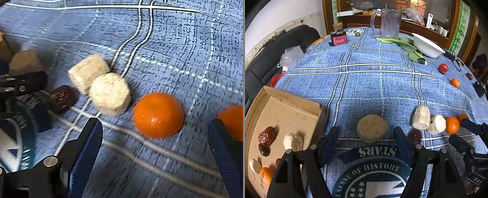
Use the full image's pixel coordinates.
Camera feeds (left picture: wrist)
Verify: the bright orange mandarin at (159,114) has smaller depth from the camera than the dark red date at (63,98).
yep
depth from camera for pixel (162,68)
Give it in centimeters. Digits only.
17.6
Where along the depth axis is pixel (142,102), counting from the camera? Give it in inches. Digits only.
5.4
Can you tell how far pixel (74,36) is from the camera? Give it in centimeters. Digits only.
24.0
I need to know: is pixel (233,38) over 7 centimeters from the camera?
yep
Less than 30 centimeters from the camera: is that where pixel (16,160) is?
yep
